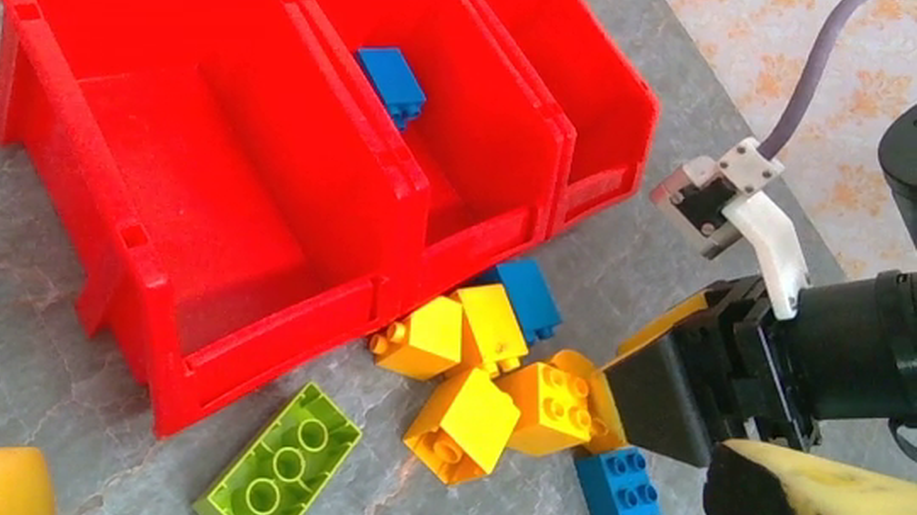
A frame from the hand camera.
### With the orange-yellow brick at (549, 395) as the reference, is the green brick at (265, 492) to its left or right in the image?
left

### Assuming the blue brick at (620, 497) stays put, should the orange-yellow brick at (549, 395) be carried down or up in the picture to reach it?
down

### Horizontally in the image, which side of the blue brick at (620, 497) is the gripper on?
left

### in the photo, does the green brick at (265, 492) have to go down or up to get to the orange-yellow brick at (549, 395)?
up

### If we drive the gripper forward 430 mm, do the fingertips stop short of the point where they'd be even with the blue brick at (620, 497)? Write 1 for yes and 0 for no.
0

